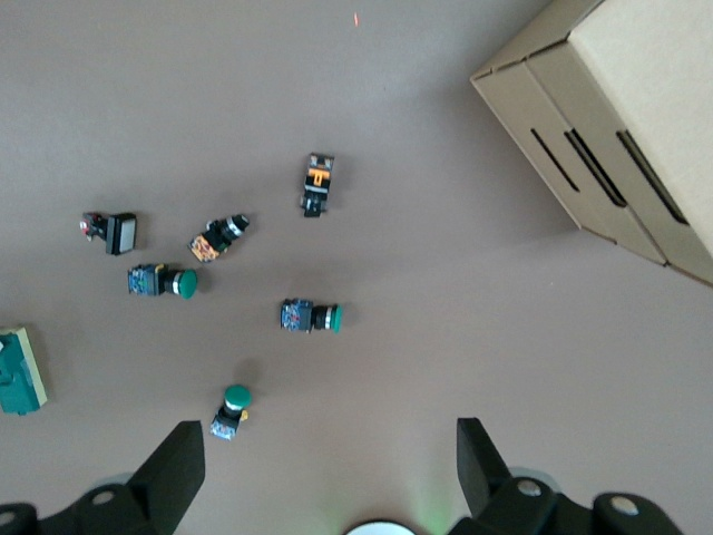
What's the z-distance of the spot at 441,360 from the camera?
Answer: It's about 619 millimetres away.
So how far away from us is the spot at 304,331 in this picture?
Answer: Maybe 603 millimetres.
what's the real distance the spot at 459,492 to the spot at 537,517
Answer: It's about 686 millimetres.
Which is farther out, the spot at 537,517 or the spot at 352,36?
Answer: Farther: the spot at 352,36
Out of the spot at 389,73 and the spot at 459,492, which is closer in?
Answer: Going with the spot at 389,73.
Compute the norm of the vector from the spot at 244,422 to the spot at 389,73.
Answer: ~527 millimetres
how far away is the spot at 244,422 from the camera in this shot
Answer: Depth: 649 millimetres.
